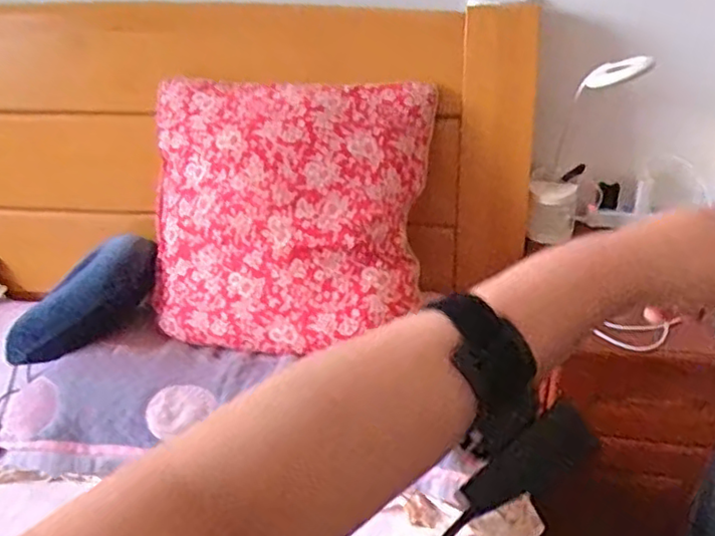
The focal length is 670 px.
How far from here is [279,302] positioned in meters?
1.007

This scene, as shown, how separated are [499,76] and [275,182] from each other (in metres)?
0.401

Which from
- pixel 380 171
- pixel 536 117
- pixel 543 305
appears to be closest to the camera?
pixel 543 305

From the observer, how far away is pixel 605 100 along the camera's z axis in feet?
3.731

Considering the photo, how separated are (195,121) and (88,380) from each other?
17.13 inches

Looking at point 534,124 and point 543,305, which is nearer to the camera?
point 543,305

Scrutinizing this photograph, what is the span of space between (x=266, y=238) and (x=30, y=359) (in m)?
0.498

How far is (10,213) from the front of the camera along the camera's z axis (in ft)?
5.746

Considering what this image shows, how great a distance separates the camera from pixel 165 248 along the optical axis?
3.634ft

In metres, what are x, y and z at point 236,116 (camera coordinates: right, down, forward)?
(-0.190, -0.237, 1.048)

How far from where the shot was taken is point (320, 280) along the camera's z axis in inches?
39.18

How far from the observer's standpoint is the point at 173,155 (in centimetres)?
108.8

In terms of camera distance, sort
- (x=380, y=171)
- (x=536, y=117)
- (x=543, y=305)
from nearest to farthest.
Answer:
(x=543, y=305)
(x=380, y=171)
(x=536, y=117)

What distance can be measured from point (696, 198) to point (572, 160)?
9.22 inches

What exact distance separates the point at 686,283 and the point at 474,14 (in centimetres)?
79.4

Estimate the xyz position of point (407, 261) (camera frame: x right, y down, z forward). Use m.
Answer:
(0.076, -0.010, 1.023)

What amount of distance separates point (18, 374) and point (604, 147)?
108.1 cm

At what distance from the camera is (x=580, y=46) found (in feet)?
3.578

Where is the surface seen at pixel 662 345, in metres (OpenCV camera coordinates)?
(0.412, 0.105, 0.903)

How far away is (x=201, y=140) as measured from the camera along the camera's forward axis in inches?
41.35

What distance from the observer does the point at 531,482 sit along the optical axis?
107.8 centimetres

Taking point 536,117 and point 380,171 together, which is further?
point 536,117
